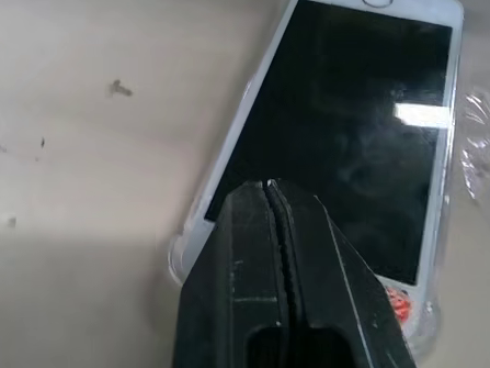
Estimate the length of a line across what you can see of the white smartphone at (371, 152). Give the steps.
Real span ~ 5.8 cm
Edge pixels: (233, 119), (447, 171)
Apparent span = sqrt((447 - 233)**2 + (171 - 119)**2) = 220 px
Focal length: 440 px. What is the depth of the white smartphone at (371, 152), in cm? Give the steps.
Depth = focal length * real span / apparent span = 440 * 5.8 / 220 = 11.6 cm
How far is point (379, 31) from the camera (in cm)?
13.7
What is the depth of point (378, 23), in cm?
13.8
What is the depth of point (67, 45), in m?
0.138
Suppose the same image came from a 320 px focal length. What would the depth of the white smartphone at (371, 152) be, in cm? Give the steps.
Depth = focal length * real span / apparent span = 320 * 5.8 / 220 = 8.4 cm
